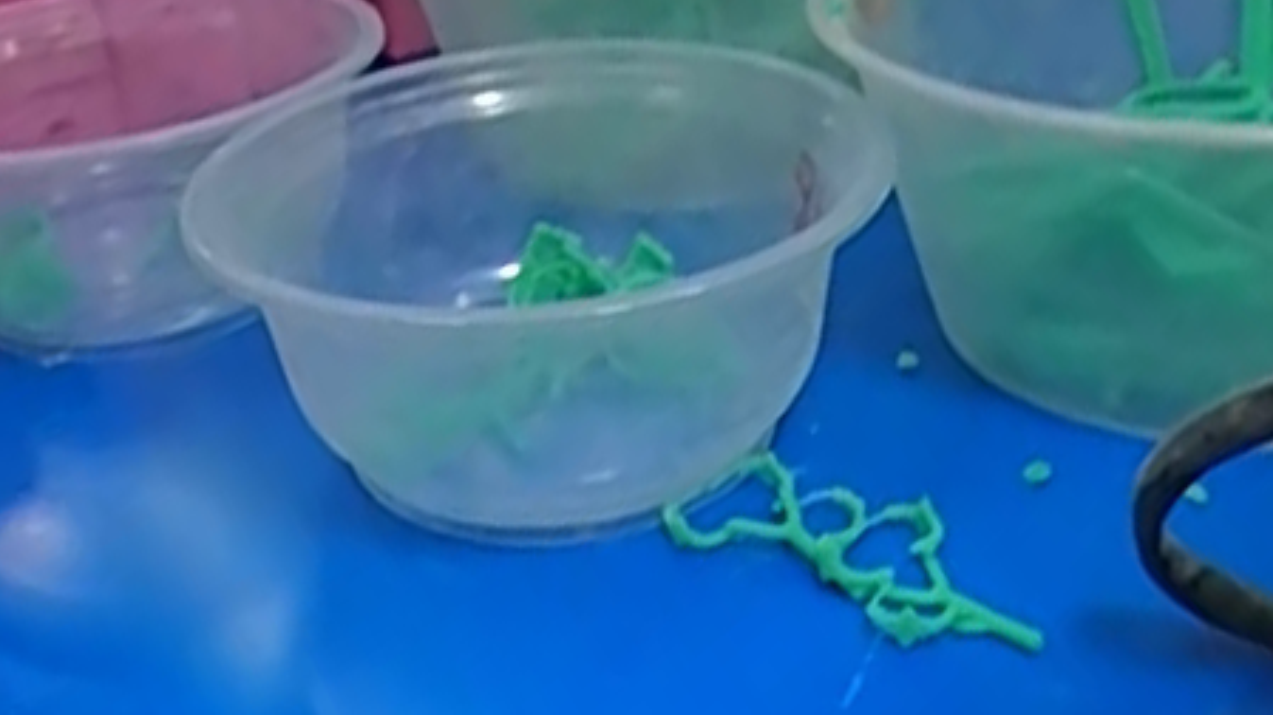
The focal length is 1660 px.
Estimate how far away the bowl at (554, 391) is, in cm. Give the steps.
Endpoints: (181, 197), (887, 197)
Real size ≈ 14.7 cm
Size in the image = 887 - 181 = 706 px
Distance = focal length * real size / size in the image = 1660 * 14.7 / 706 = 34.6 cm
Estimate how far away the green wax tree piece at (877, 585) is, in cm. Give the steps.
Endpoints: (661, 516), (1041, 649)
Real size ≈ 7.2 cm
Size in the image = sqrt((1041 - 661)^2 + (649 - 516)^2) = 403 px
Distance = focal length * real size / size in the image = 1660 * 7.2 / 403 = 29.7 cm
